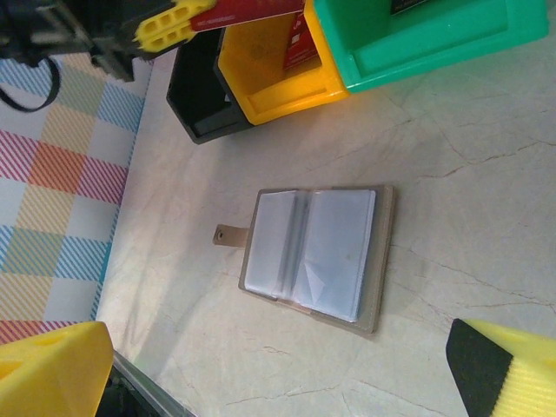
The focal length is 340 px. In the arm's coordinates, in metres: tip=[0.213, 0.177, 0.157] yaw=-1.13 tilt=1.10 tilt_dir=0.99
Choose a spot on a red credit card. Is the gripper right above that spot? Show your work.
Red credit card: at (217, 15)
Where the gripper would land: (471, 343)
Offset right in the image ~ -0.078 m
Offset up in the image ~ 0.221 m
Image right, in the arm's axes = (cos(yaw), sin(yaw)) = (cos(-1.13), sin(-1.13)) = (0.427, -0.904)
Image up, in the arm's axes = (-sin(yaw), cos(yaw)) = (0.904, 0.427)
Move = offset right * image right + offset up * image up = -0.078 * (0.427, -0.904) + 0.221 * (0.904, 0.427) = (0.166, 0.165) m
New position = tip + move = (0.213, 0.177) + (0.166, 0.165) = (0.379, 0.342) m
Length of the move = sqrt(0.166**2 + 0.165**2) = 0.234 m
Lined up (within 0.02 m)? 0.234 >= 0.02, so no
